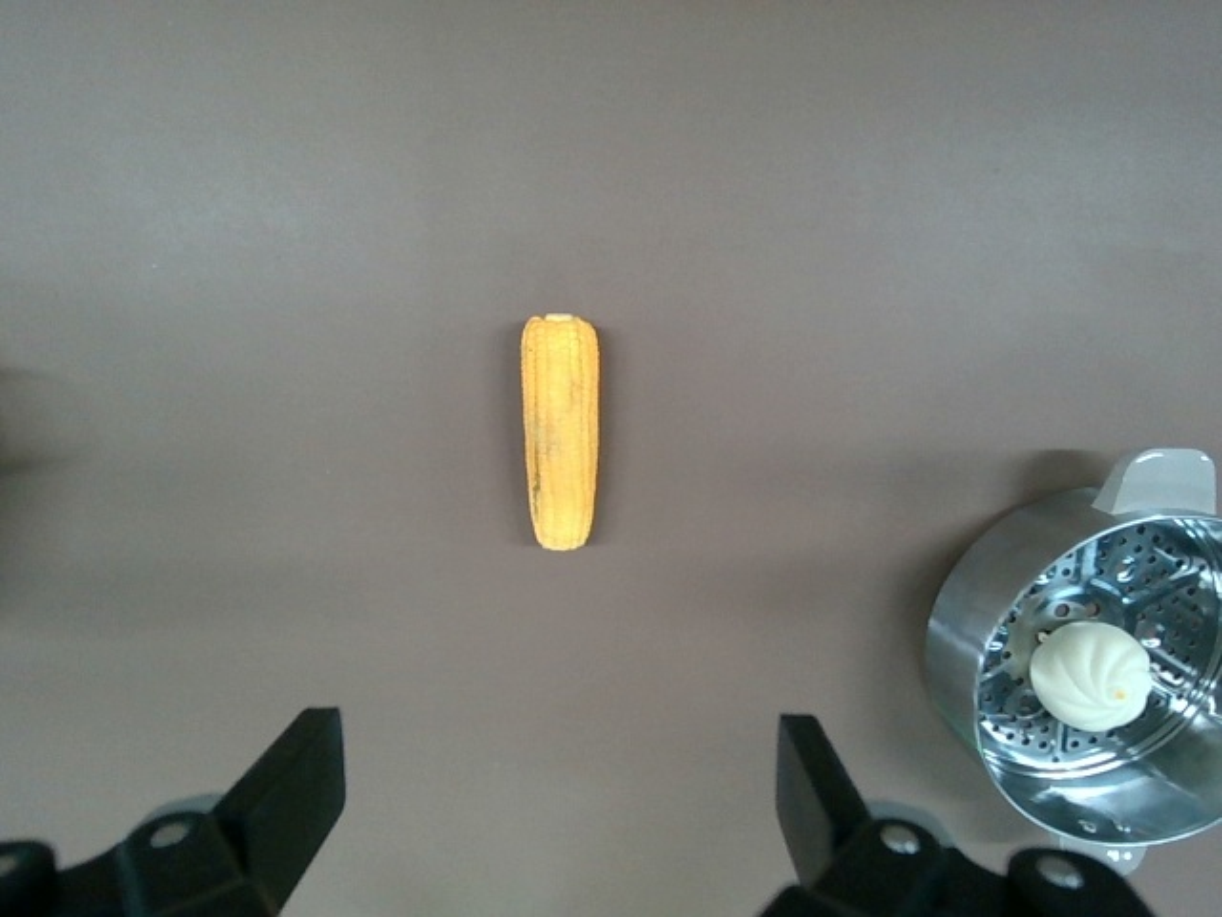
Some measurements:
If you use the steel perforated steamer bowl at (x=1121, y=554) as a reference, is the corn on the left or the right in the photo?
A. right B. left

B. left

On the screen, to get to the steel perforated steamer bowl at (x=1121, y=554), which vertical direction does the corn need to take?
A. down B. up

A. down

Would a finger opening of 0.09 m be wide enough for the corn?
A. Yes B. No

A. Yes

